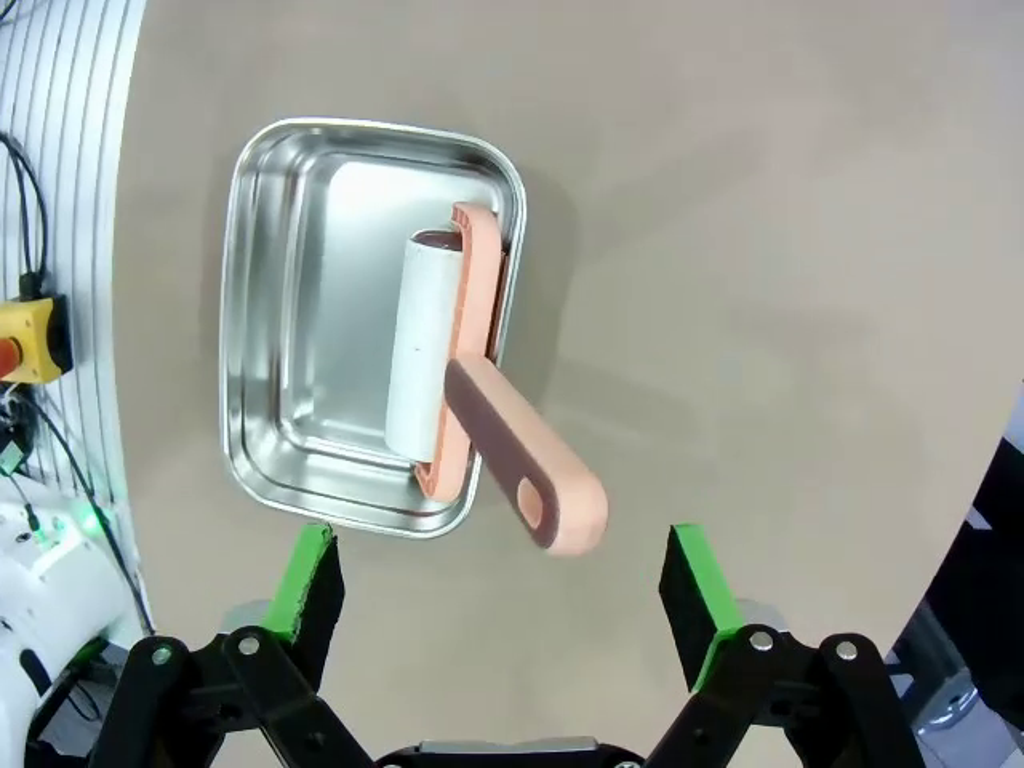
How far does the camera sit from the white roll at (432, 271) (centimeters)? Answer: About 24.1 cm from the camera.
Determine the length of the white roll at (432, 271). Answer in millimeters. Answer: 103 mm or so.
